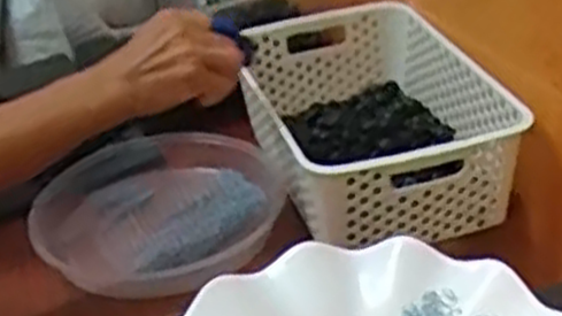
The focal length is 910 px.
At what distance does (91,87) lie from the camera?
748 mm

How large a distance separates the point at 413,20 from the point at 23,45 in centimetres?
108.8

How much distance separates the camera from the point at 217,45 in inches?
30.16

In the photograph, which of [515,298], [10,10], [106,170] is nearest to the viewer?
[515,298]

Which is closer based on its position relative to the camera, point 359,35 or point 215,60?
point 215,60

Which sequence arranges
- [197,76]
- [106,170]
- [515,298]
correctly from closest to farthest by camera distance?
1. [515,298]
2. [197,76]
3. [106,170]

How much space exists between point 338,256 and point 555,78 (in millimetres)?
404

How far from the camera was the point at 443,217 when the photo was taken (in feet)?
2.62

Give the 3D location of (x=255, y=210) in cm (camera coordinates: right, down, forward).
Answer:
(-2.4, 5.1, 87.4)

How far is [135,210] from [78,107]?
19.8cm

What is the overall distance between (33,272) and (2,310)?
0.04m

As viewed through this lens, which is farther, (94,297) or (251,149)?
(251,149)

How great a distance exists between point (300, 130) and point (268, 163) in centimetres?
6.5

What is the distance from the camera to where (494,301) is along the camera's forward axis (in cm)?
40.5

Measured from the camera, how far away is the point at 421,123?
0.93 m

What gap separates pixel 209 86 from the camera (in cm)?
77.8

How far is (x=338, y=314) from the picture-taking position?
0.42 metres

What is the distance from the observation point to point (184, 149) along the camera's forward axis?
0.98 metres

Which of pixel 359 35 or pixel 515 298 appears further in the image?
pixel 359 35

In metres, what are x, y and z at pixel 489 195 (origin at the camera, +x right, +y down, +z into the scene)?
(0.185, 0.034, 0.804)

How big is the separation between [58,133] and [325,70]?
372 millimetres

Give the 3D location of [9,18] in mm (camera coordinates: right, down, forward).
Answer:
(-506, -259, 1741)

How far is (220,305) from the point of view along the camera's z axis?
424mm
